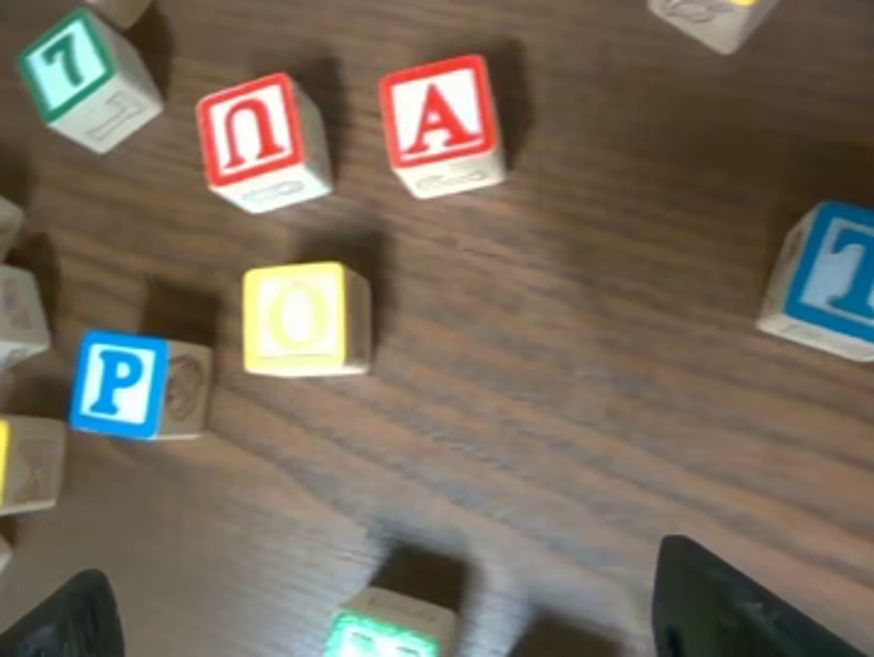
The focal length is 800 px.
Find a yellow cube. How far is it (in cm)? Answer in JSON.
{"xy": [308, 299], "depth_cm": 22.4}
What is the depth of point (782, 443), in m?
0.214
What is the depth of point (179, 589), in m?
0.258
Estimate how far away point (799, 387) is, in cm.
21.5
